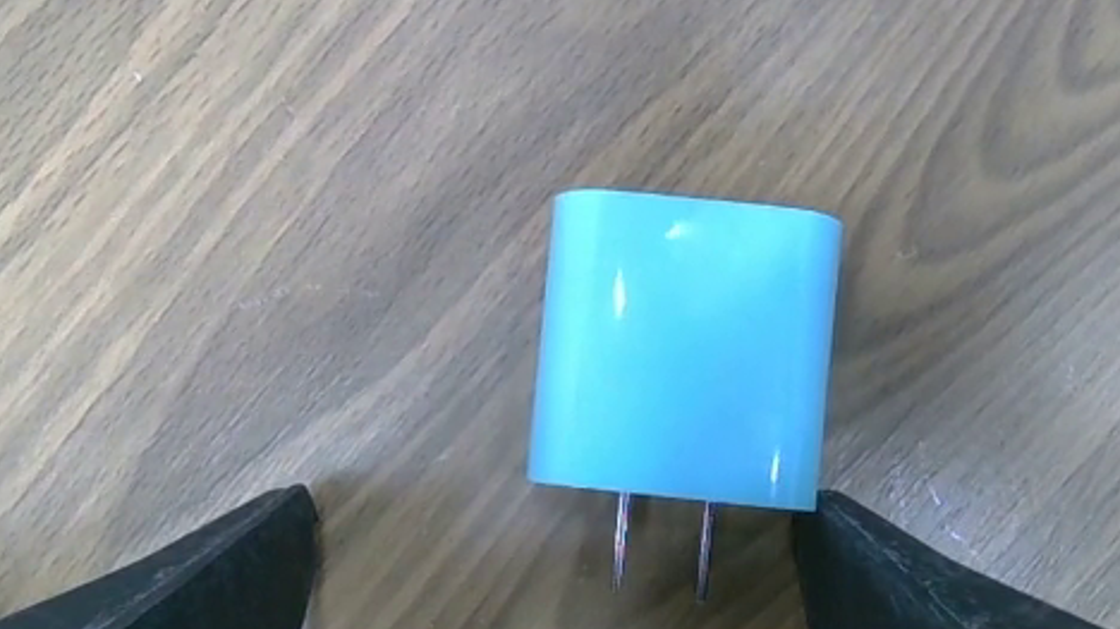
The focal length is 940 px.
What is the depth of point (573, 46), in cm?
15.9
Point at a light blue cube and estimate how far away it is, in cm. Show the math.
Position in the image: (688, 314)
Endpoints: (671, 496), (701, 198)
Span in pixels = √((701 − 671)² + (496 − 198)²) = 300 px
True span ≈ 4.0 cm
Depth = focal length × true span ÷ span in pixels = 940 × 4.0 ÷ 300 = 12.5 cm
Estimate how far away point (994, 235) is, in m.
0.155
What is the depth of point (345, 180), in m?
0.159
